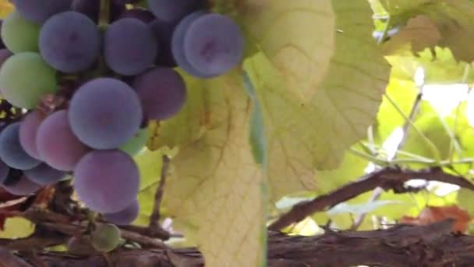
<question>Estimate depth: the pale green grape located at (136, 142). (in millimeters) Number only.</question>
<answer>256</answer>
<question>how wide would u say the ripe grape located at (104, 113) is
(in millimeters) Number only.</question>
<answer>16</answer>
<question>What's the depth to the ripe grape located at (104, 113) in millimeters? Number only.</question>
<answer>237</answer>
<question>The pale green grape located at (136, 142) from the ripe grape located at (104, 113), distance in millimeters? Number only.</question>
<answer>21</answer>
